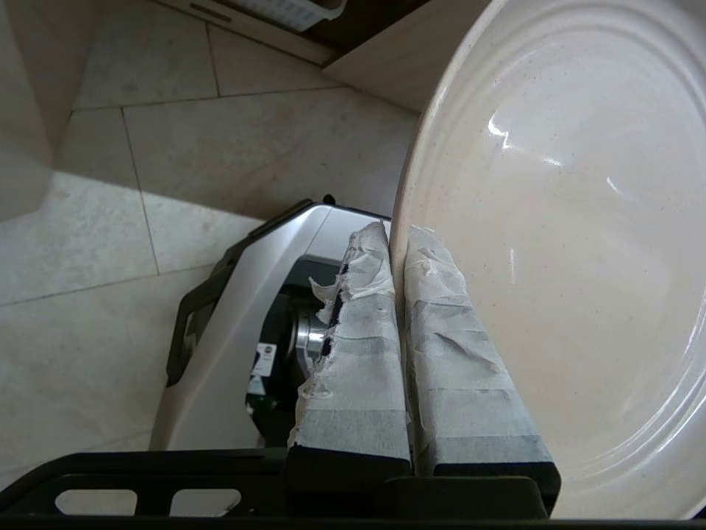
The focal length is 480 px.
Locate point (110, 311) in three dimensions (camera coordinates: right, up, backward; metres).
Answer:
(-0.476, -0.091, -0.930)

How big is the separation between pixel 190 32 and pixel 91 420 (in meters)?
0.79

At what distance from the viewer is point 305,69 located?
0.99 m

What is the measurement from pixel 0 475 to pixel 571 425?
1.11m

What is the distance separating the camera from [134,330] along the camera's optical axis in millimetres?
951

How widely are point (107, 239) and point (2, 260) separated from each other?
0.580ft

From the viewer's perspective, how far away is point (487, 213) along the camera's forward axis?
0.530 ft

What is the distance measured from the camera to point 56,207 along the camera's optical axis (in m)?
0.88

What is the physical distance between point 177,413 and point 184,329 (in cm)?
13.8

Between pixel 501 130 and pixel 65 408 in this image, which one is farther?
pixel 65 408

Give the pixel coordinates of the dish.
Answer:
(619, 244)

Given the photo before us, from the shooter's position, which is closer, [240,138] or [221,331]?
[221,331]

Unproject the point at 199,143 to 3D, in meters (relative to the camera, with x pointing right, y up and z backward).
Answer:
(-0.304, 0.239, -0.948)

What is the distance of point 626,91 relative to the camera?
0.549 ft

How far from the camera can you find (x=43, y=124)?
2.238 ft

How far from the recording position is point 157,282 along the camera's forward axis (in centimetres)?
95.4

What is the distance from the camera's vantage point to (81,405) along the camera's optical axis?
3.075 ft

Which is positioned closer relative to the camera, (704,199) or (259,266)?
(704,199)
